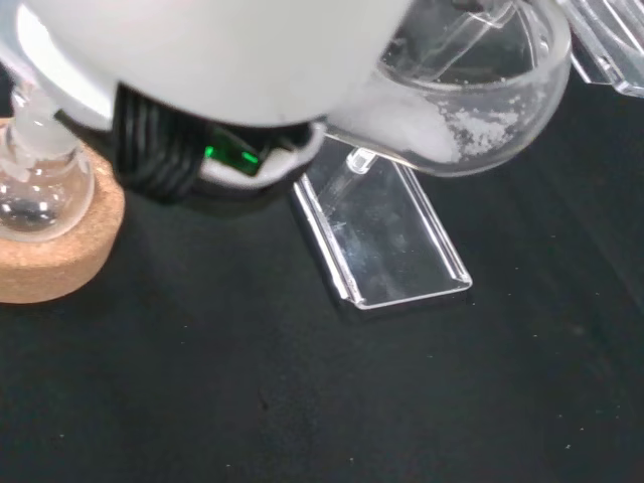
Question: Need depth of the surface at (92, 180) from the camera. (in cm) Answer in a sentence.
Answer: The camera sees the surface at (92, 180) at a depth of 25.8 cm.

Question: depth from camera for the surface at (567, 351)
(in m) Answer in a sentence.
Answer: The distance between the lens and the surface at (567, 351) is 0.410 m.

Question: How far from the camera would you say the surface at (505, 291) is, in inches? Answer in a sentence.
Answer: The estimated depth of the surface at (505, 291) from the camera is 16.3 in.

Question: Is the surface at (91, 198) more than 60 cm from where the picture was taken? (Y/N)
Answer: N

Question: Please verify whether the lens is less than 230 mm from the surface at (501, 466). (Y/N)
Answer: N

